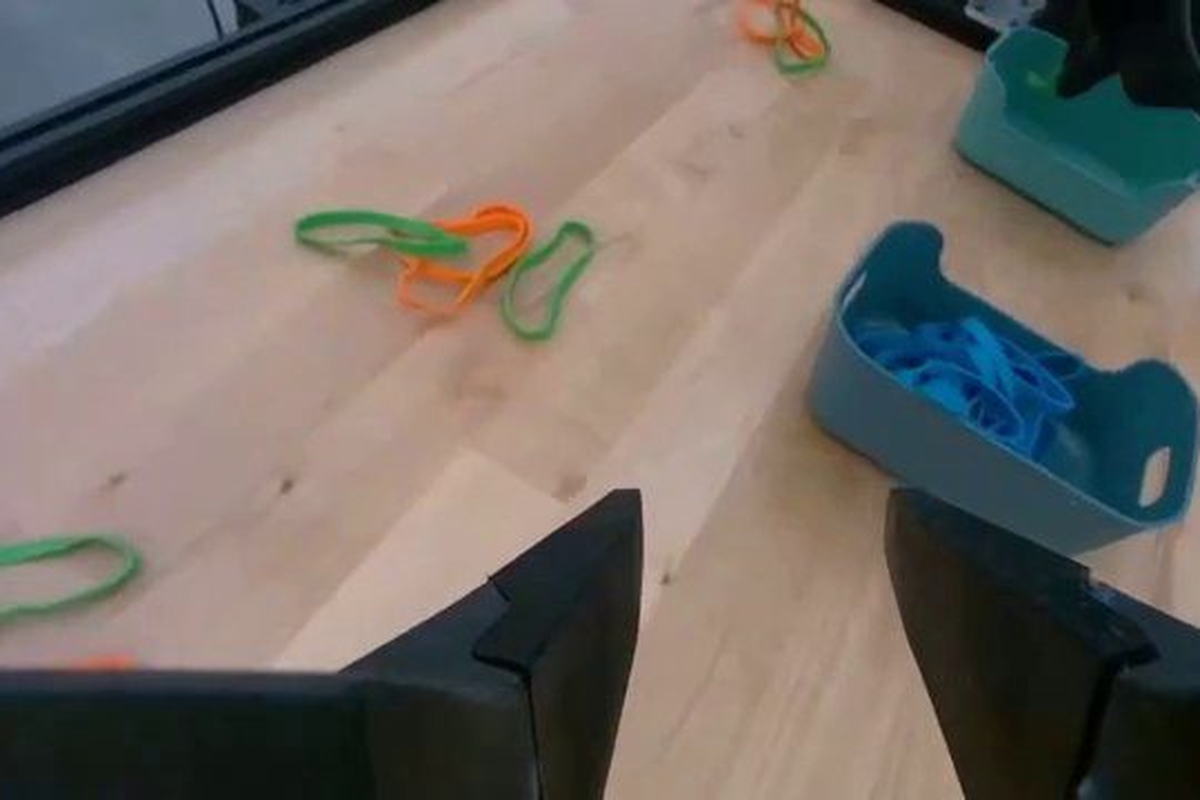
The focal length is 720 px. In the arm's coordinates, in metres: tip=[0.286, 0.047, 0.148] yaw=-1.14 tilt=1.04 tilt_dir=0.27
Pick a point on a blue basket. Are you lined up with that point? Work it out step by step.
Blue basket: pixel (1061, 498)
Going straight down, the gripper lands at: (605, 763)
Error right in the image ≈ 0.152 m
Error up in the image ≈ 0.085 m
Image right, in the arm's axes = (cos(yaw), sin(yaw)) = (cos(-1.14), sin(-1.14)) = (0.418, -0.909)
Image up, in the arm's axes = (-sin(yaw), cos(yaw)) = (0.909, 0.418)
Move = error right * image right + error up * image up = 0.152 * (0.418, -0.909) + 0.085 * (0.909, 0.418) = (0.141, -0.103) m
Goal = tip + move = (0.286, 0.047) + (0.141, -0.103) = (0.427, -0.056) m
Length of the move = sqrt(0.141^2 + (-0.103)^2) = 0.175 m
Lined up (within 0.02 m)? 0.175 >= 0.02, so no
